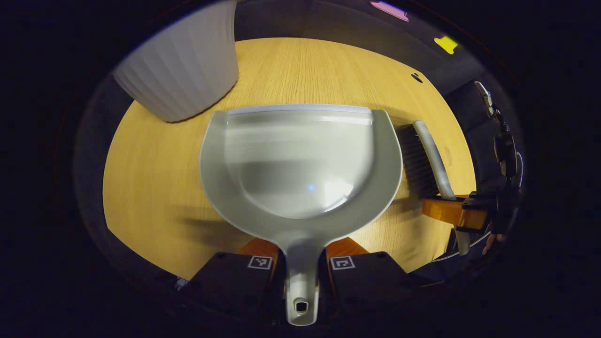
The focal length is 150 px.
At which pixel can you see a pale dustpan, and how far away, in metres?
(300, 165), 0.140 metres

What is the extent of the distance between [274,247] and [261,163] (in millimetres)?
86

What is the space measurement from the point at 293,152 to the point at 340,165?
0.048 metres

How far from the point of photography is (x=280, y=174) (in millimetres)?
139

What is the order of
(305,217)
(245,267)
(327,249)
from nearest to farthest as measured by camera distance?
(245,267), (327,249), (305,217)

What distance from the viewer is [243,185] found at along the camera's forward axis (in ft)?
0.446

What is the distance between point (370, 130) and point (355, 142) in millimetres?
26

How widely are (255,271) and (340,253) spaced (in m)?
0.055

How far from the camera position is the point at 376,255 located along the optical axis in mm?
69

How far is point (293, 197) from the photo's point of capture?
136 mm

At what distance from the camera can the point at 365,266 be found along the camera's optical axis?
0.200ft

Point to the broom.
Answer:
[434, 155]

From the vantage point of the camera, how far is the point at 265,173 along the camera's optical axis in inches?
5.46

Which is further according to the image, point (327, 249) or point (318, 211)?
point (318, 211)

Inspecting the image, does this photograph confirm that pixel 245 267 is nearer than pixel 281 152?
Yes

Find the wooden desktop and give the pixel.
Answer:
[155, 188]

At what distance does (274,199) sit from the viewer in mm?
135

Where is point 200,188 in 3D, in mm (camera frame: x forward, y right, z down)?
(143, -114, 22)

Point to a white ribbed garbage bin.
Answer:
(183,71)

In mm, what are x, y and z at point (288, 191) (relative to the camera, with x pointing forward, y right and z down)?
(137, -10, 21)

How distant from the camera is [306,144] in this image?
0.465 feet
